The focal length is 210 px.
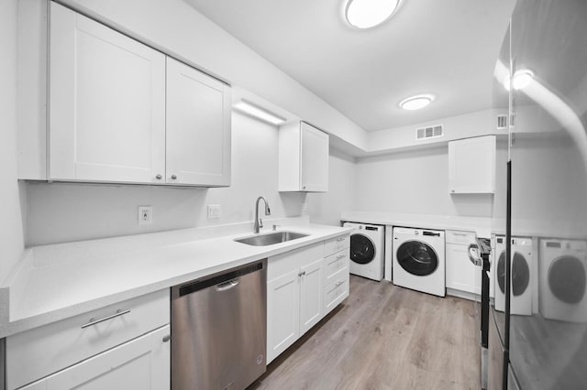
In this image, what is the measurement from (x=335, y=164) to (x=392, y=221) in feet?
4.38

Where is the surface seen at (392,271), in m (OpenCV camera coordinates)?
(1.47, 1.14, 3.14)

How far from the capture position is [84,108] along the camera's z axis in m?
0.99

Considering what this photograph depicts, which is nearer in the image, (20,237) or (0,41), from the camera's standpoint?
(0,41)

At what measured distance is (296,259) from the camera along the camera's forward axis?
66.3 inches

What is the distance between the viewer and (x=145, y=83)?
1.18 metres

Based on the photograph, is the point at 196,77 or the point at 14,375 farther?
the point at 196,77

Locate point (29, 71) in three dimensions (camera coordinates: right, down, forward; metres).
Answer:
(-1.10, -0.52, 0.88)

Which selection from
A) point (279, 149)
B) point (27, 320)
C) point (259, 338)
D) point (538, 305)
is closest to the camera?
point (538, 305)

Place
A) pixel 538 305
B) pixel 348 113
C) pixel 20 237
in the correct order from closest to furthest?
1. pixel 538 305
2. pixel 20 237
3. pixel 348 113

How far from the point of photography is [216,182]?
1.52 metres

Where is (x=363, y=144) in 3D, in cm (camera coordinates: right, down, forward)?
(124, -90, 371)

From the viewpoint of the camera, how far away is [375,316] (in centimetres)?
226

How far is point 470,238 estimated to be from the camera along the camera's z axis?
2621mm

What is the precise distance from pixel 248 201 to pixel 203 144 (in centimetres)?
83

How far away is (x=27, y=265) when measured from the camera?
3.12ft

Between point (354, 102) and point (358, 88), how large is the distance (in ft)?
1.12

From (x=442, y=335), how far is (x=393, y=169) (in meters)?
2.75

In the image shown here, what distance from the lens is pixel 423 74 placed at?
2.12m

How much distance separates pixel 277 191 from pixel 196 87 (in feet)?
4.47

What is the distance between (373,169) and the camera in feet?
13.7

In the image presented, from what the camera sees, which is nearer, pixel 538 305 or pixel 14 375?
pixel 538 305

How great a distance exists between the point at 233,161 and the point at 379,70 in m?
1.70
